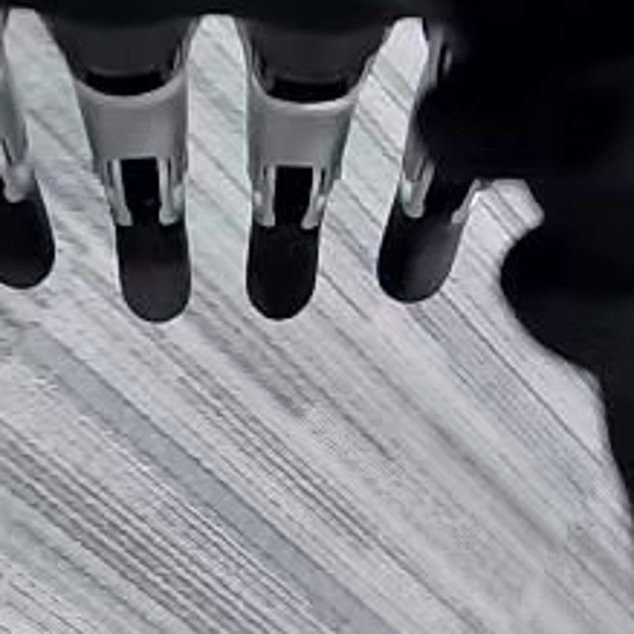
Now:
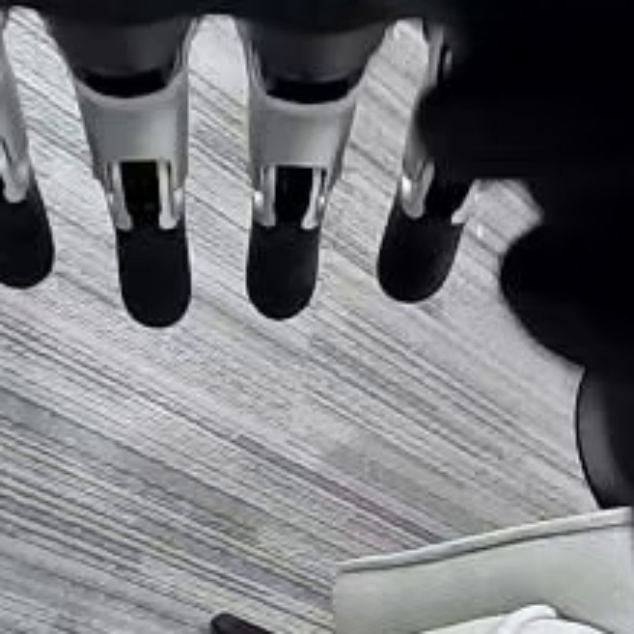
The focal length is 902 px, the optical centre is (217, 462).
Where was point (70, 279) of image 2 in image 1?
[359, 425]
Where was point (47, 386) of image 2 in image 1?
[303, 524]
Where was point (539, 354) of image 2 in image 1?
out of view
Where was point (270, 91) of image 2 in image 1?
on the gripper
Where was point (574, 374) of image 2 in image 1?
out of view
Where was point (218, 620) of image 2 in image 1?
out of view
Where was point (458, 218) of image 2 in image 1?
on the gripper
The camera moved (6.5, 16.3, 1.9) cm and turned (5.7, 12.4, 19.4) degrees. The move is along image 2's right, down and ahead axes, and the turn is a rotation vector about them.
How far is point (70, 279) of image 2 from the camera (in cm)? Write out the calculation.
Match in image 1: (359, 425)
Lens distortion: small
Corrected for the turn = (359, 425) rotated by (-5.7, -12.4, -19.4) degrees = (161, 501)
Parallax in y = 501 - 279 = 222 px
Pixels from centre = 501 - 462 = 39 px
Depth = (focal length * move down - pixels from centre * move ahead) / parallax = (902 * 16.3 - 39 * 1.9) / 222 = (14702.6 - 74.1) / 222 = 14628.5 / 222 = 65.9 cm
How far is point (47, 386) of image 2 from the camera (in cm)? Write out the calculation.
Match in image 1: (303, 524)
Lens distortion: small
Corrected for the turn = (303, 524) rotated by (-5.7, -12.4, -19.4) degrees = (142, 614)
Parallax in y = 614 - 386 = 228 px
Pixels from centre = 614 - 462 = 152 px
Depth = (focal length * move down - pixels from centre * move ahead) / parallax = (902 * 16.3 - 152 * 1.9) / 228 = (14702.6 - 288.8) / 228 = 14413.8 / 228 = 63.2 cm
